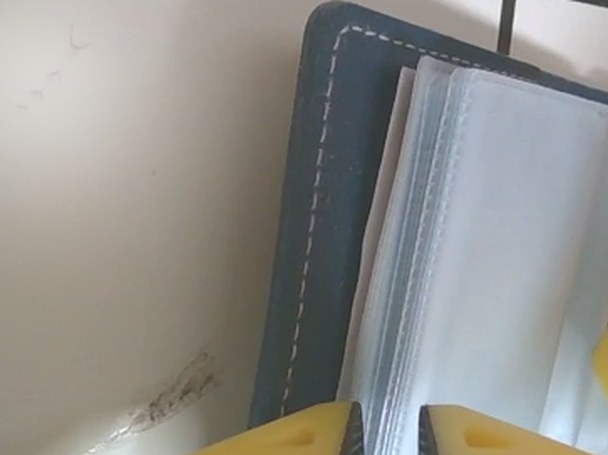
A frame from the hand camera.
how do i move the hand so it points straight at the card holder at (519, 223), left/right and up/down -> right 2.5 cm / up 1.0 cm
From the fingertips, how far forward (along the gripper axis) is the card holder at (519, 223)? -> 4.4 cm
